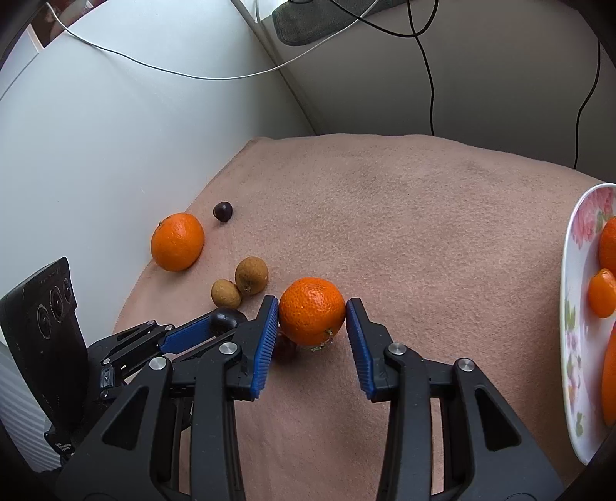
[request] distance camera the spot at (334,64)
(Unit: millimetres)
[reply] 300
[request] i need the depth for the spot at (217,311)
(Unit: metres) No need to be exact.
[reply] 0.15
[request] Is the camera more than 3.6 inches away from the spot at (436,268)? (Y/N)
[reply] Y
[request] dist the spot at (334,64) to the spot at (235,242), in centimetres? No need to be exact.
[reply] 32
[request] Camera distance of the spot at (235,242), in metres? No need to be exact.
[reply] 0.24
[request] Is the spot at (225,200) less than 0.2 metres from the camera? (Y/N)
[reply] N
